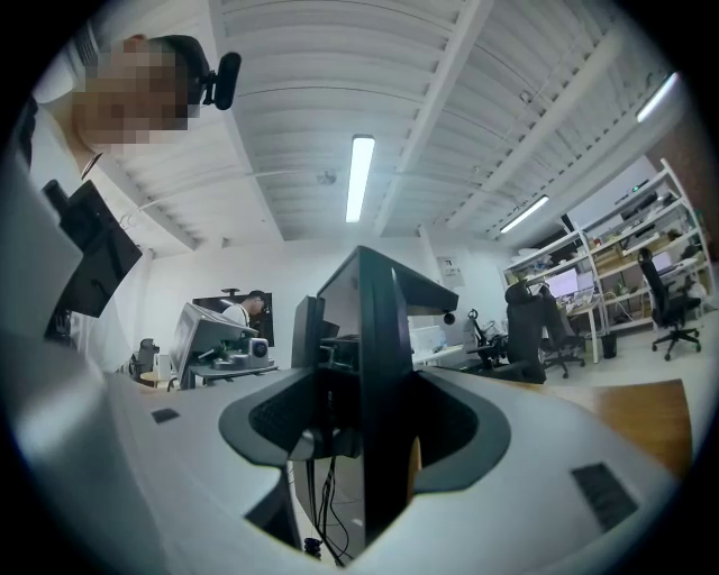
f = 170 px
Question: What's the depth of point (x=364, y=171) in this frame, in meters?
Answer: 1.44

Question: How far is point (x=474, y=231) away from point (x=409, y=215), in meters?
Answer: 2.08

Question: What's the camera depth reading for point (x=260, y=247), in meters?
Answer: 2.75

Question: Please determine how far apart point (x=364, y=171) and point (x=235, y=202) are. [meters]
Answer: 1.91

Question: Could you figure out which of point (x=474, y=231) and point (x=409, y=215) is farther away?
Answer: point (x=474, y=231)

